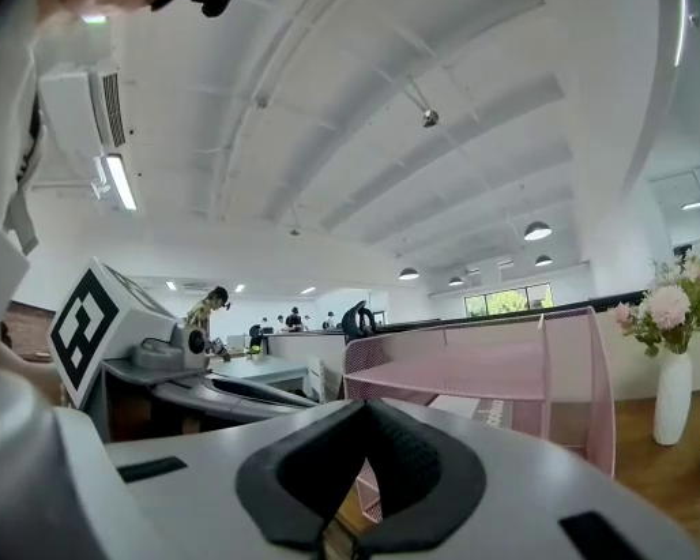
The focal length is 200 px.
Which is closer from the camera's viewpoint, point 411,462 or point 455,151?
point 411,462

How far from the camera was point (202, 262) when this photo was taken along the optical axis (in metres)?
3.98

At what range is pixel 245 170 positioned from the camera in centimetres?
304.4

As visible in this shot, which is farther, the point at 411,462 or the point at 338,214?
the point at 338,214

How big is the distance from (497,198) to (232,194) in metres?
5.23

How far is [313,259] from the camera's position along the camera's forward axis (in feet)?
17.12

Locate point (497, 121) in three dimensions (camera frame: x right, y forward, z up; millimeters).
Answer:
(2113, 2206, 2417)

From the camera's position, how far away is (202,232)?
13.090 feet

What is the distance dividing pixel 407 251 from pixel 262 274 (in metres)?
4.06

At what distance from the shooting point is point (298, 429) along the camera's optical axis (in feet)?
0.22

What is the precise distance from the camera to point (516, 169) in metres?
2.87

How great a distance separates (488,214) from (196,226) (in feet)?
21.54

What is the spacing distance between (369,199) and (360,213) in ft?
1.78

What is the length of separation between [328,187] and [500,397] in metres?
4.23

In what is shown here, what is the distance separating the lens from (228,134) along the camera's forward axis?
2.18 meters

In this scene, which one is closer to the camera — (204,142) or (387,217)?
(204,142)

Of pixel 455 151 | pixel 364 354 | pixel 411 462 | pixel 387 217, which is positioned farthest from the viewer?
pixel 387 217

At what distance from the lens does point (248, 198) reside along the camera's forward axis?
12.127 feet

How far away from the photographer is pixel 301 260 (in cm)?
507.4

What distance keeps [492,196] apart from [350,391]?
4916 mm

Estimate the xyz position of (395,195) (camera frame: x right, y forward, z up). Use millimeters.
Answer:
(928, 4091, 1780)

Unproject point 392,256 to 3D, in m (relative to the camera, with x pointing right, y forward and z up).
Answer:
(1.307, 6.193, 0.723)

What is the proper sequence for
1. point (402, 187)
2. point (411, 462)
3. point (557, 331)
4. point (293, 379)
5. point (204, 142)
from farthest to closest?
1. point (402, 187)
2. point (204, 142)
3. point (293, 379)
4. point (557, 331)
5. point (411, 462)
